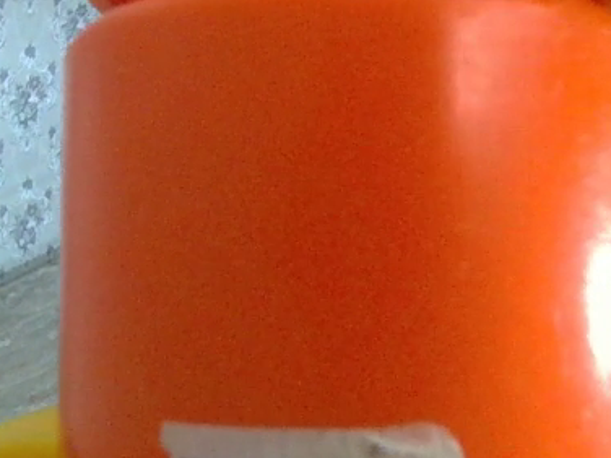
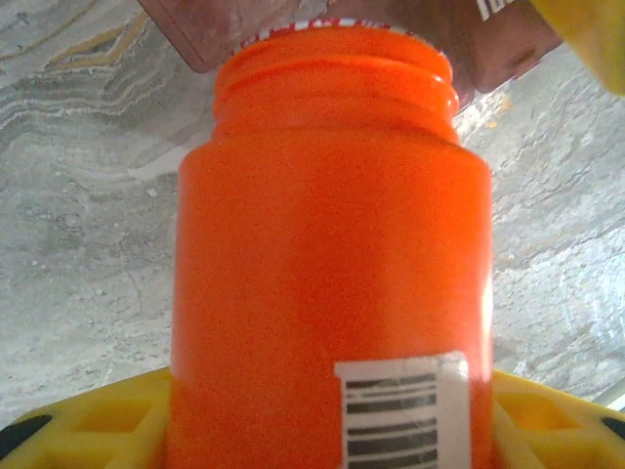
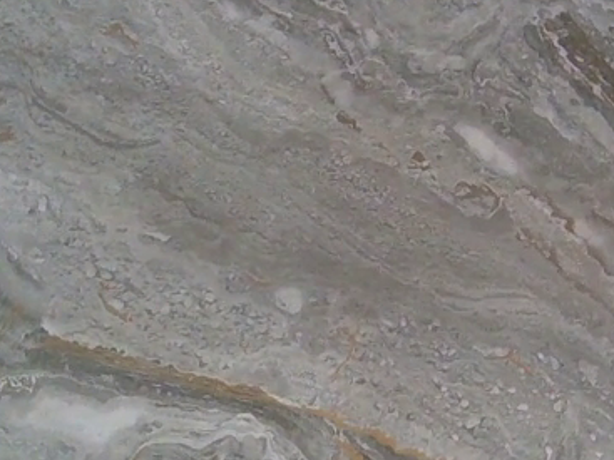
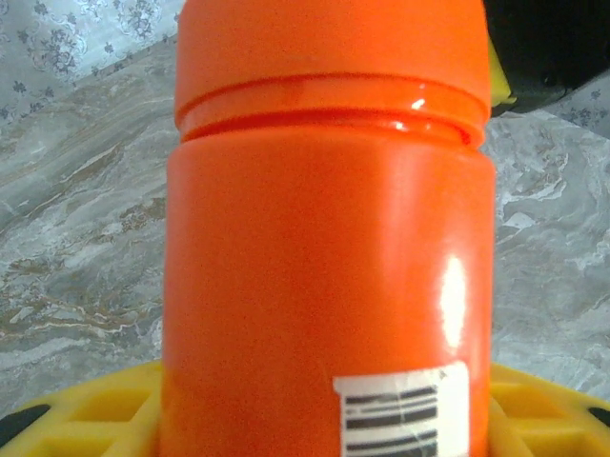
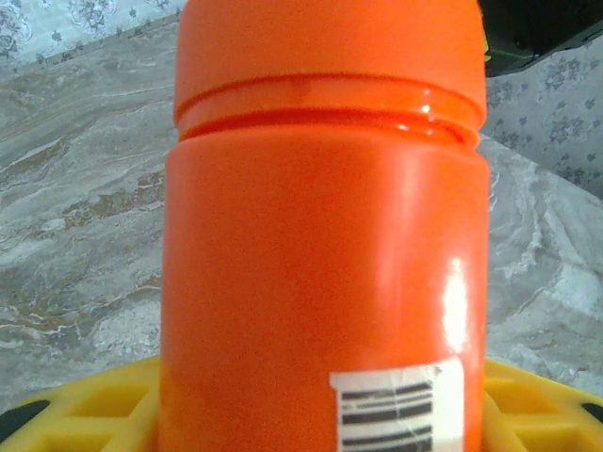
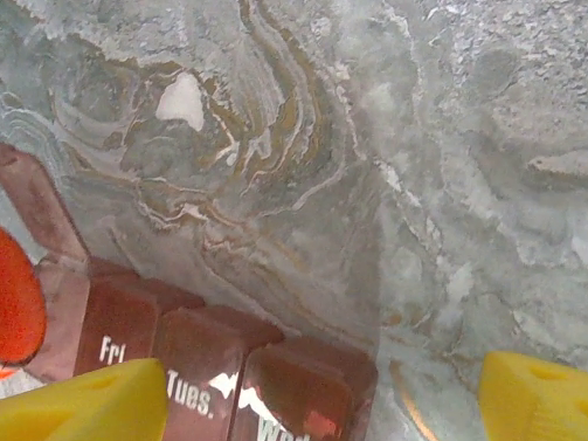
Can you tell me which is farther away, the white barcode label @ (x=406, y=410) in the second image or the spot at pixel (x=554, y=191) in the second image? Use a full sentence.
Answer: When the white barcode label @ (x=406, y=410) in the second image and the spot at pixel (x=554, y=191) in the second image are compared by camera distance, the farther is the spot at pixel (x=554, y=191) in the second image.
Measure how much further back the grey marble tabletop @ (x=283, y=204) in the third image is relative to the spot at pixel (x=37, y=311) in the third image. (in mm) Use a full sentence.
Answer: The grey marble tabletop @ (x=283, y=204) in the third image is more remote from the camera than the spot at pixel (x=37, y=311) in the third image by 35 mm.
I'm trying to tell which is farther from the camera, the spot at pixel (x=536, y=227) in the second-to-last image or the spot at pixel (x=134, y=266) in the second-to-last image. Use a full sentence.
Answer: Depth comparison of the spot at pixel (x=536, y=227) in the second-to-last image and the spot at pixel (x=134, y=266) in the second-to-last image: the farther is the spot at pixel (x=536, y=227) in the second-to-last image.
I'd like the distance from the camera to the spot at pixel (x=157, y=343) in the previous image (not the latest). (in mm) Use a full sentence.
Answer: The spot at pixel (x=157, y=343) in the previous image (not the latest) lies at roughly 277 mm from the camera.
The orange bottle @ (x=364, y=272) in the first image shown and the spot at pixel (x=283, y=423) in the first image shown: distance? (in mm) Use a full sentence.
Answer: The vector from the orange bottle @ (x=364, y=272) in the first image shown to the spot at pixel (x=283, y=423) in the first image shown has a length of 13 mm.
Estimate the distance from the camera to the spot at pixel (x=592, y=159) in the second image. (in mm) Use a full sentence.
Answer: The spot at pixel (x=592, y=159) in the second image sits 142 mm from the camera.
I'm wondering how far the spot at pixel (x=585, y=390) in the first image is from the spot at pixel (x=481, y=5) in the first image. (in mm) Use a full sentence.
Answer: Measured in 3D, the distance from the spot at pixel (x=481, y=5) in the first image to the spot at pixel (x=585, y=390) in the first image is 31 mm.
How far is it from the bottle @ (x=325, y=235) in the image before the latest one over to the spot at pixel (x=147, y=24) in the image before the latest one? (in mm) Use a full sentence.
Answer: Between the bottle @ (x=325, y=235) in the image before the latest one and the spot at pixel (x=147, y=24) in the image before the latest one, the distance is 623 mm.
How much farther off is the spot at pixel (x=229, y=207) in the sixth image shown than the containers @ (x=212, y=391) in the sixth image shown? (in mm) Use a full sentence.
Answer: Taking the containers @ (x=212, y=391) in the sixth image shown as the reference, the spot at pixel (x=229, y=207) in the sixth image shown is farther away by 25 mm.
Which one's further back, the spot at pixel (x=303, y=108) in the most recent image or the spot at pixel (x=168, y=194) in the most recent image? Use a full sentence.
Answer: Seen from the camera, of the spot at pixel (x=303, y=108) in the most recent image and the spot at pixel (x=168, y=194) in the most recent image the further one is the spot at pixel (x=168, y=194) in the most recent image.
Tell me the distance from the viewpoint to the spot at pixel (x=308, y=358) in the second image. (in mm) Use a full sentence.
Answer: Looking through the camera, the spot at pixel (x=308, y=358) in the second image is about 51 mm away.
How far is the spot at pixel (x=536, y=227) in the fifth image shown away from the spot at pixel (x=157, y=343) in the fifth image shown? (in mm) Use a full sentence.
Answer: The estimated distance from the spot at pixel (x=157, y=343) in the fifth image shown to the spot at pixel (x=536, y=227) in the fifth image shown is 450 mm.
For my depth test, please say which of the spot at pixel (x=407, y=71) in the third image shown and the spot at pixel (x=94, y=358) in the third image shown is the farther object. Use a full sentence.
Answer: When the spot at pixel (x=407, y=71) in the third image shown and the spot at pixel (x=94, y=358) in the third image shown are compared by camera distance, the farther is the spot at pixel (x=407, y=71) in the third image shown.
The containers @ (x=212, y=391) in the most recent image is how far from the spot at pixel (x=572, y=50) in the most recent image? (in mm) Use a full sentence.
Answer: The Euclidean distance from the spot at pixel (x=572, y=50) in the most recent image to the containers @ (x=212, y=391) in the most recent image measures 119 mm.
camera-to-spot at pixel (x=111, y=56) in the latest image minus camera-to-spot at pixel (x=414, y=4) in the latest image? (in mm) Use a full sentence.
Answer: Depth-wise, the spot at pixel (x=111, y=56) in the latest image exceeds the spot at pixel (x=414, y=4) in the latest image by 54 mm.
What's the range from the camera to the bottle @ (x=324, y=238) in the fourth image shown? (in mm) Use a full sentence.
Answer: Relative to the camera, the bottle @ (x=324, y=238) in the fourth image shown sits at a depth of 47 mm.
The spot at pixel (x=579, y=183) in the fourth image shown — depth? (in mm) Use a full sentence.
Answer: Along the camera's viewing axis, the spot at pixel (x=579, y=183) in the fourth image shown is 439 mm out.
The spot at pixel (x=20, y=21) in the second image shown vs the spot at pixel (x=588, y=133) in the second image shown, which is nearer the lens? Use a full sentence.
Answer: Checking the spot at pixel (x=20, y=21) in the second image shown against the spot at pixel (x=588, y=133) in the second image shown, the one with less depth is the spot at pixel (x=20, y=21) in the second image shown.
